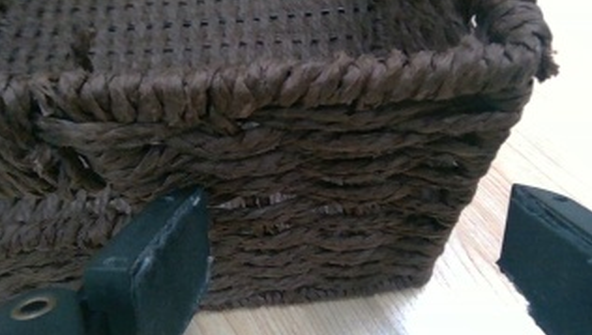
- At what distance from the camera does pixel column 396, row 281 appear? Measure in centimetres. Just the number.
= 15.8
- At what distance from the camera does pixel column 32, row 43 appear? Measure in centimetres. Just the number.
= 27.0
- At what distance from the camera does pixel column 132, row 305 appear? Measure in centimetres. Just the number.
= 6.3
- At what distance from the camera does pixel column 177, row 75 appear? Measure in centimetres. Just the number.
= 7.6
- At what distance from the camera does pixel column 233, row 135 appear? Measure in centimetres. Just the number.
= 9.8
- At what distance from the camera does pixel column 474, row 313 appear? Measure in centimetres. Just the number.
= 15.8
